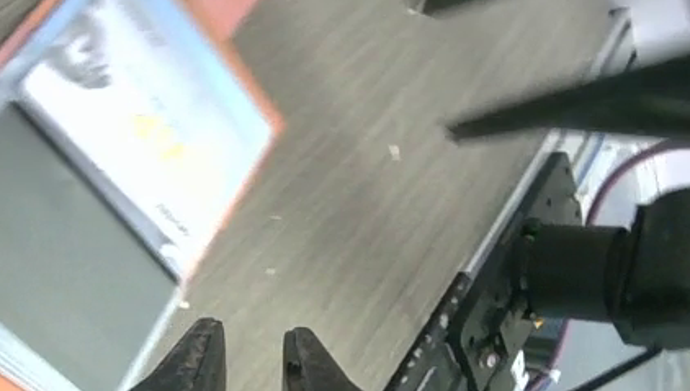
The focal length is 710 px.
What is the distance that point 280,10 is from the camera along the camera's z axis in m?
0.31

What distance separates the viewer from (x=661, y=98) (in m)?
0.16

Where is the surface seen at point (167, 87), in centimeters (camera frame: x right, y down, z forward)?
(-6.2, -3.8, 24.6)

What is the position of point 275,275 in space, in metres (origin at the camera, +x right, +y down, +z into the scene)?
(-0.031, 0.035, 0.303)

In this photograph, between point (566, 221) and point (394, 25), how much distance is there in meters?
0.23

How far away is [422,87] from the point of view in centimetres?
40.1

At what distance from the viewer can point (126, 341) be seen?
8.74 inches

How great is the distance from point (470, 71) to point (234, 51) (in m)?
0.20

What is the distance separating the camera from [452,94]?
42.8 centimetres

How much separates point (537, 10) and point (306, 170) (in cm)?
27.9

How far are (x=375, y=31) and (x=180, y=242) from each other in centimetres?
16.9

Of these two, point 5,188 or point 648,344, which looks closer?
point 5,188

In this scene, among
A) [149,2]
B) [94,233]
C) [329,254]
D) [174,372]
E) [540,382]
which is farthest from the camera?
[540,382]

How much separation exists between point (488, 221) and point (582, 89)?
310mm

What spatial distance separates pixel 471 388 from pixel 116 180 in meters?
0.29

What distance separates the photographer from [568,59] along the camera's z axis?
57.6cm

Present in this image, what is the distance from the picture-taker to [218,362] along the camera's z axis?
123 mm

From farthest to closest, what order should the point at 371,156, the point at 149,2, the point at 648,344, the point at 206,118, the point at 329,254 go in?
1. the point at 648,344
2. the point at 371,156
3. the point at 329,254
4. the point at 206,118
5. the point at 149,2

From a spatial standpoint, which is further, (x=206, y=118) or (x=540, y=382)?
(x=540, y=382)

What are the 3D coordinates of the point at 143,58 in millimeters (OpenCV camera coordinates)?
(-69, -46, 237)

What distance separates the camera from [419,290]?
0.40 metres

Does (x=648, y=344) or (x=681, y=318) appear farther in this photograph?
(x=648, y=344)

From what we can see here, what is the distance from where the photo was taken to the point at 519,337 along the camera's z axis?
477 millimetres
